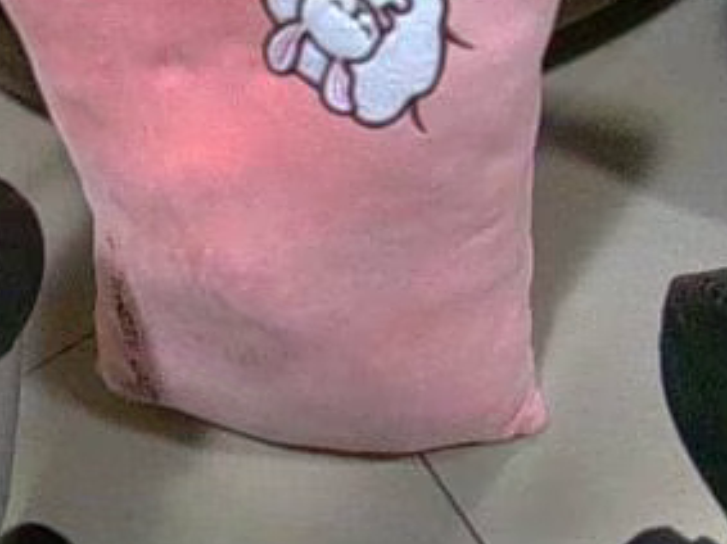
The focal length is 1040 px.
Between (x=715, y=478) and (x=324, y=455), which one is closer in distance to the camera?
(x=715, y=478)

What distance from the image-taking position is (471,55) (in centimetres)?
40.6

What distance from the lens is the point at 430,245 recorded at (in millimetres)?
471

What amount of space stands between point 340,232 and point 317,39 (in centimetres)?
9.2

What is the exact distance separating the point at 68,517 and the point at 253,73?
1.158 ft

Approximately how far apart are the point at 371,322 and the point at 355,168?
3.76 inches

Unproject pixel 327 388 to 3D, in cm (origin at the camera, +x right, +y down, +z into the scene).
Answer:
(-2.0, 6.0, 54.3)

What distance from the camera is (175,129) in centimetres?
44.1

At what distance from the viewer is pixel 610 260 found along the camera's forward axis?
66.1 centimetres

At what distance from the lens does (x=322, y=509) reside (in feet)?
2.039

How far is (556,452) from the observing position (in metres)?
0.615

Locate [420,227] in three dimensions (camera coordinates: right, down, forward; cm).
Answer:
(2.4, -2.0, 46.0)

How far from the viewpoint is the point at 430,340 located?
519 mm

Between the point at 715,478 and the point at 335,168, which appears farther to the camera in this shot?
the point at 335,168

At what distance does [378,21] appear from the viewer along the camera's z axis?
15.54 inches

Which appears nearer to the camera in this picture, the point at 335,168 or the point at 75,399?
the point at 335,168

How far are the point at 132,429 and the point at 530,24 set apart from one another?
383 mm

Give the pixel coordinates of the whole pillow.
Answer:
[301,121]
